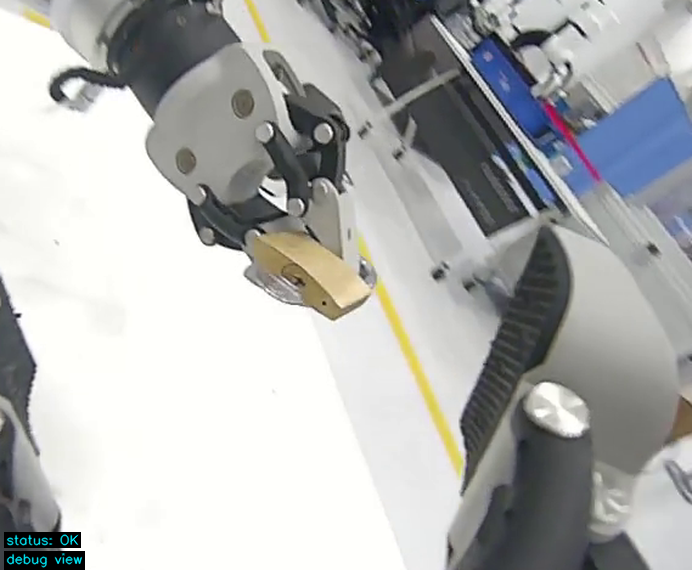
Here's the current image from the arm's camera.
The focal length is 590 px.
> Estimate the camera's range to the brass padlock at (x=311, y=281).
0.2 metres
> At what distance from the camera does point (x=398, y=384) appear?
2.2 metres
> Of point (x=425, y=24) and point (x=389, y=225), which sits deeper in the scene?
Point (x=425, y=24)
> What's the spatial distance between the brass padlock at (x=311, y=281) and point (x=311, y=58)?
3.7 metres
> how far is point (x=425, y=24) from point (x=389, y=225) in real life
1.7 metres
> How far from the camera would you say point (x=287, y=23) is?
3.7 metres
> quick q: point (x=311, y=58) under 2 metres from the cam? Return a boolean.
False
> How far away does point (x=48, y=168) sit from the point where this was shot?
0.5 metres
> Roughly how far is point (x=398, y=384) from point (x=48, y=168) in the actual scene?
1.8 metres
